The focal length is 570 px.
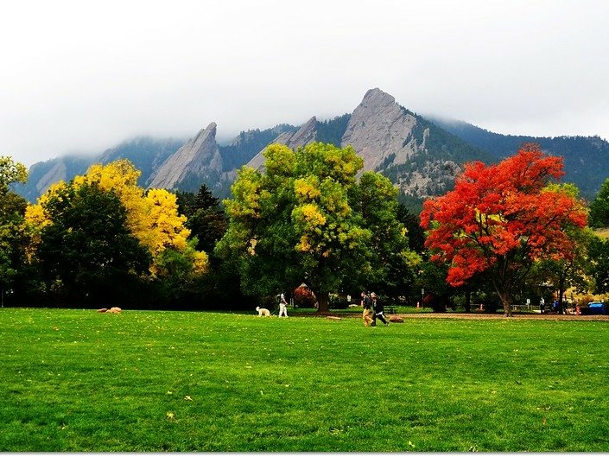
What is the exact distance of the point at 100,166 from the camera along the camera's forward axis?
58058 mm

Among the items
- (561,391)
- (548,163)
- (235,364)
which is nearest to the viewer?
(561,391)

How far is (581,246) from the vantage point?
167 ft

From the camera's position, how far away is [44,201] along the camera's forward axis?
54.2 m

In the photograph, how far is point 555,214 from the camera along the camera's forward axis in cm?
3932

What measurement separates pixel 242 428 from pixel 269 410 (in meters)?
1.09

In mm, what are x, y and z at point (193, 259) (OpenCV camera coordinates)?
(-11429, 3194, 59159)

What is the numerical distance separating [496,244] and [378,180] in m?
13.0

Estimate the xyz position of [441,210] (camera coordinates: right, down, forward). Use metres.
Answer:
(10.04, -1.32, 41.68)

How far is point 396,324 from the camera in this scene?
3117 centimetres

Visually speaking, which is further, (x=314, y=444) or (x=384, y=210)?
(x=384, y=210)

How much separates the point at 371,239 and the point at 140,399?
126ft

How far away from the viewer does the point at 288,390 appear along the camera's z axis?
1182cm

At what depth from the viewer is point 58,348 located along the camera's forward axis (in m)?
17.0

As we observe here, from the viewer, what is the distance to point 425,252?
67.9 m

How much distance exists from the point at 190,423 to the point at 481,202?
113ft

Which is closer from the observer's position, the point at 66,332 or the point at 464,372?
the point at 464,372

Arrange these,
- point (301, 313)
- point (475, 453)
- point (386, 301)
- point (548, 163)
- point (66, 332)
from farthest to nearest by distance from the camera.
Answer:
point (386, 301) > point (301, 313) > point (548, 163) > point (66, 332) > point (475, 453)

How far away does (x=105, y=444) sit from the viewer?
27.6 feet

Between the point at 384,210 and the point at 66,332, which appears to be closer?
the point at 66,332

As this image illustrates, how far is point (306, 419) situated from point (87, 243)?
43534 mm

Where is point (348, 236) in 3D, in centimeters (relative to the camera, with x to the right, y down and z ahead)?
(322, 57, 4187)

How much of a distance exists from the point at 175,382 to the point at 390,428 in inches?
205
